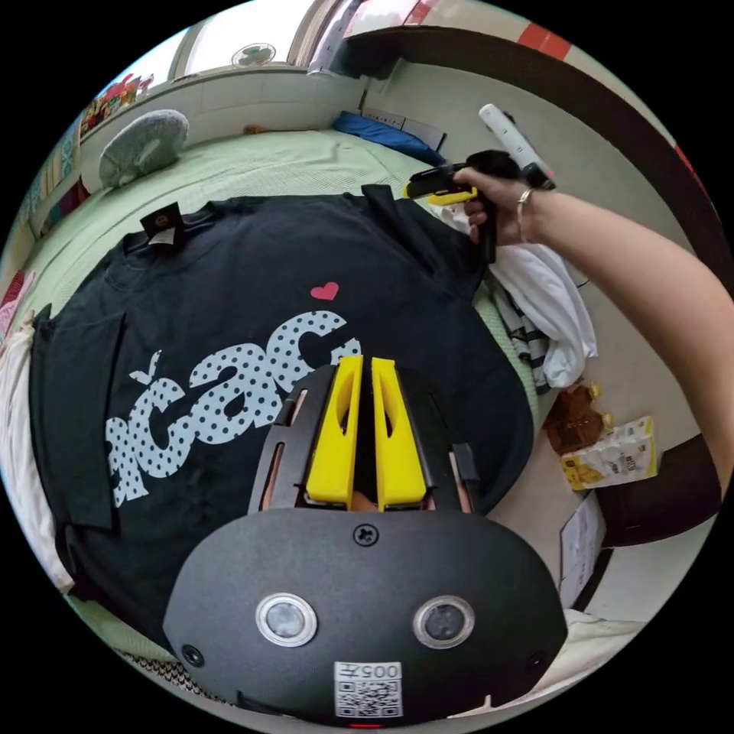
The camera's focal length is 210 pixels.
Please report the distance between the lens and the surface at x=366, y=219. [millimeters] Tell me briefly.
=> Estimated at 287 mm.
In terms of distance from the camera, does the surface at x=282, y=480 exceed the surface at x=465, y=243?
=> no
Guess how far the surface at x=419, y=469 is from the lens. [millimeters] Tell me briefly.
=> About 70 mm from the camera.
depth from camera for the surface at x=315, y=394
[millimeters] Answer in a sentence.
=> It's about 95 mm away.
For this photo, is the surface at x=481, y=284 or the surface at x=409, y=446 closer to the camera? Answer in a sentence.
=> That's the surface at x=409, y=446.
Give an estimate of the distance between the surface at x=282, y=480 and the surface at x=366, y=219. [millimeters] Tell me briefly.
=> Around 355 mm.
